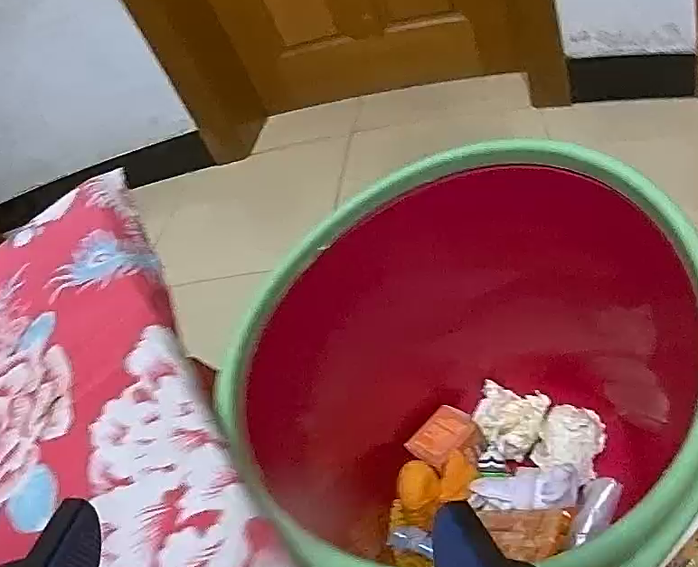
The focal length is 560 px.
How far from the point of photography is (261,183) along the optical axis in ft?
4.669

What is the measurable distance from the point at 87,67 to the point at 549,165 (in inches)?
56.95

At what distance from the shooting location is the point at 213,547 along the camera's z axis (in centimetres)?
17.7

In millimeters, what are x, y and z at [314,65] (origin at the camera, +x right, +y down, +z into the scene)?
(-83, -631, 1519)

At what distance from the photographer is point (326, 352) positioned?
34.4cm

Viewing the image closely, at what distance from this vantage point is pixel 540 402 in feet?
1.378

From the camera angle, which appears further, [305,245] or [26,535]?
[305,245]

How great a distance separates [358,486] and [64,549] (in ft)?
1.089

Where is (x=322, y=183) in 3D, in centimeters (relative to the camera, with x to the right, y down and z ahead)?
(-6.1, -24.4, 133.5)

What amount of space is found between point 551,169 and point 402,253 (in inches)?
4.30

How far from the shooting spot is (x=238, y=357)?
0.279 meters

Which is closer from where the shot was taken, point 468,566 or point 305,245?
point 468,566

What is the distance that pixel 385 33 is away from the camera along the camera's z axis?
1421mm

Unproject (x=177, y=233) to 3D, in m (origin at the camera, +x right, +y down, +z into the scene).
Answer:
(-0.440, -0.136, 1.396)

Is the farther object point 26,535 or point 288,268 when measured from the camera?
point 288,268

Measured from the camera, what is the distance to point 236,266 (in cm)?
122.5

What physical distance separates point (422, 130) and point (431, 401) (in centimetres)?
103.6

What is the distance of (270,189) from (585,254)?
114.8 cm

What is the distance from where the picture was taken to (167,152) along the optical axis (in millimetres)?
1553

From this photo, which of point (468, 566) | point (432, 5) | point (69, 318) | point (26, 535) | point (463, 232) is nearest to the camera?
point (468, 566)

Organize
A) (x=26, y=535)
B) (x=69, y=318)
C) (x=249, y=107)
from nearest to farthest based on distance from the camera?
(x=26, y=535) < (x=69, y=318) < (x=249, y=107)

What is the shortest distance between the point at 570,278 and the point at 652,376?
0.265ft

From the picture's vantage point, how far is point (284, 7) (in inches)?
54.97
